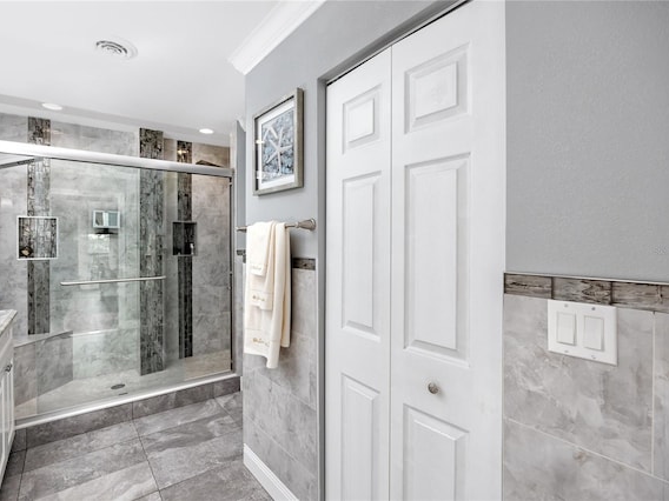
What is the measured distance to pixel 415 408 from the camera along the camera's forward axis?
1.25m

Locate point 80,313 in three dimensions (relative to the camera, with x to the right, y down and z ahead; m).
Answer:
(-1.88, 0.47, 2.71)

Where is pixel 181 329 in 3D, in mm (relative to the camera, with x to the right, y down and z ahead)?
(-1304, 679, 3168)

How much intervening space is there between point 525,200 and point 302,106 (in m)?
1.09

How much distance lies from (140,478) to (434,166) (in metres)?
2.20

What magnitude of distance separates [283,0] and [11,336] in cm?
237

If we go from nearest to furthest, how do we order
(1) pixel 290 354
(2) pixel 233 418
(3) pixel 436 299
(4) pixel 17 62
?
(3) pixel 436 299 → (1) pixel 290 354 → (4) pixel 17 62 → (2) pixel 233 418

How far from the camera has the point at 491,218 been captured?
3.33ft

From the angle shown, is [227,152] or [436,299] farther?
[227,152]

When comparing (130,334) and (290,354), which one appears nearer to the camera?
(290,354)

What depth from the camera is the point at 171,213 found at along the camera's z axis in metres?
3.03

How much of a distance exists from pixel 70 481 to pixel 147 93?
8.08 feet

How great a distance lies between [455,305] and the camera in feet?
3.67

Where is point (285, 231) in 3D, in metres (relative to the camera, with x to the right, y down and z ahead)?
(-0.22, -0.09, 1.69)

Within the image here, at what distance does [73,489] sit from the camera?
1910 mm

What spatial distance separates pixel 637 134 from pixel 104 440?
304cm

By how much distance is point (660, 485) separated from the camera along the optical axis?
0.73 meters

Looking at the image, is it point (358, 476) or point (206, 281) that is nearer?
point (358, 476)

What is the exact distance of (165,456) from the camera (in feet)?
7.28

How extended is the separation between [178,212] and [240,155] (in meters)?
0.74

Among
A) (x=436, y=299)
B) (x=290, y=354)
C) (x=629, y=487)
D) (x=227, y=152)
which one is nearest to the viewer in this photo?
(x=629, y=487)

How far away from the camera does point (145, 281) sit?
9.69ft

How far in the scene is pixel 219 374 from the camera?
323 centimetres
